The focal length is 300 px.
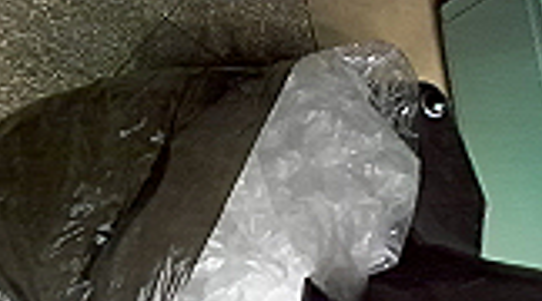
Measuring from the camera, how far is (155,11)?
0.74 meters

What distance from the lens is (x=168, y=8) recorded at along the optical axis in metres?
0.75

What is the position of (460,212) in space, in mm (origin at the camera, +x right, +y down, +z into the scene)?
(339, 111, 544)

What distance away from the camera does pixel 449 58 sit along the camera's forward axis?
939mm

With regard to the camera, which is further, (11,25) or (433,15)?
(433,15)

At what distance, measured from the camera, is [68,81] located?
659mm

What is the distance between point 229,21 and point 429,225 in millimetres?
661

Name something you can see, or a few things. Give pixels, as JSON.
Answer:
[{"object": "trash bag", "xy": [65, 185]}]

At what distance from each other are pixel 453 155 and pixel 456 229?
13.7cm

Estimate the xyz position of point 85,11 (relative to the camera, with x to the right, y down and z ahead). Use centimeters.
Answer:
(-42.2, -31.6, 68.8)

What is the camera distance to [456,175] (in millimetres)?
564

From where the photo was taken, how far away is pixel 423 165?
54.1 cm

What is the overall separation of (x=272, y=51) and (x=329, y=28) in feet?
0.66

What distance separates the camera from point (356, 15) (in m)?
0.92

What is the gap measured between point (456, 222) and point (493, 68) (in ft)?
1.71

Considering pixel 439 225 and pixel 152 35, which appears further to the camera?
pixel 152 35

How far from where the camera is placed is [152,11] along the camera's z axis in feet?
2.41

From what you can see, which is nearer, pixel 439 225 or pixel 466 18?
pixel 439 225
